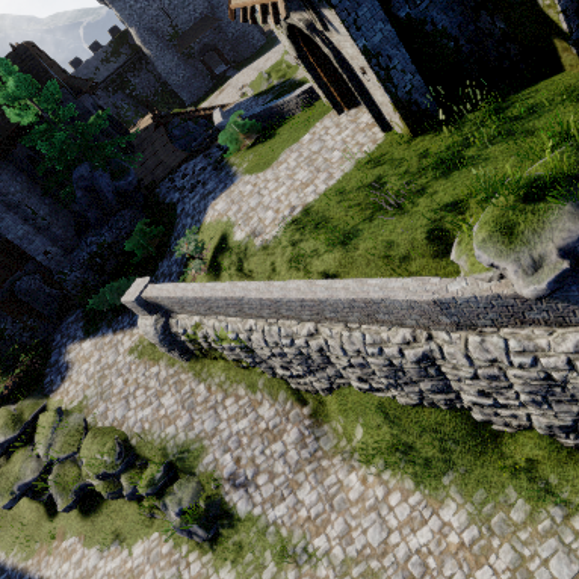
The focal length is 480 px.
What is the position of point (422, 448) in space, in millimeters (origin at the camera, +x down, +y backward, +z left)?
(3547, -11693, -3134)

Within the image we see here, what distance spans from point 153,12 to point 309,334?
51962mm

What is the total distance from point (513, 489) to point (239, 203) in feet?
37.4

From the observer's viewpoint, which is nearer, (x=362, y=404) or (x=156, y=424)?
(x=362, y=404)

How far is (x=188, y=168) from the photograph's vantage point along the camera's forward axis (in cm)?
2316

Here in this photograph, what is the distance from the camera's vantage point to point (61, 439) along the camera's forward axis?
19.1m

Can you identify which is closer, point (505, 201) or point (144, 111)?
point (505, 201)

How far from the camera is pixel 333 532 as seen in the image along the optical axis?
41.0ft

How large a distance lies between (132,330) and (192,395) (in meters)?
4.86

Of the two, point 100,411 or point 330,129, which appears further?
point 100,411

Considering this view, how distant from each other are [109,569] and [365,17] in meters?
17.2

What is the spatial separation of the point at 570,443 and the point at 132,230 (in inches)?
763

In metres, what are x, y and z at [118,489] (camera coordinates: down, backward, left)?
(6.14, -17.30, 5.34)

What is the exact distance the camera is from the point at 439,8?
1079cm

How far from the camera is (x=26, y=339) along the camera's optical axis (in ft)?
78.6

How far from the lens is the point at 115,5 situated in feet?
161

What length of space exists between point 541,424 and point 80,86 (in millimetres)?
32663

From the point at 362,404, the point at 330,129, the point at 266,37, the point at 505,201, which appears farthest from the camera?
the point at 266,37

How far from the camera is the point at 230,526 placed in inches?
563

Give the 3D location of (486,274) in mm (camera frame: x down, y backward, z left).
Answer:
(-296, -8039, -3368)

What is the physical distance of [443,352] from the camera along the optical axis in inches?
382

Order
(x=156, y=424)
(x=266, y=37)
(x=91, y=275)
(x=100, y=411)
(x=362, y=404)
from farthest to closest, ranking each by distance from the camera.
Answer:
(x=266, y=37)
(x=91, y=275)
(x=100, y=411)
(x=156, y=424)
(x=362, y=404)

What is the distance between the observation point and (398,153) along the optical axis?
481 inches
